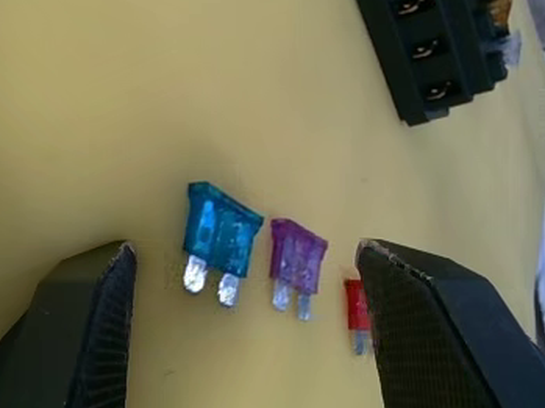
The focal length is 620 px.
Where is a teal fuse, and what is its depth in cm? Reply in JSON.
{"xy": [222, 229], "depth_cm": 11.1}
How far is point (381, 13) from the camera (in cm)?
19.0
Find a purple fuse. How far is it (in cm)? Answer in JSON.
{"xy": [299, 249], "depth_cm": 13.1}
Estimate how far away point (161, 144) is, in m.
0.107
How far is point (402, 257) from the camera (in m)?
0.083
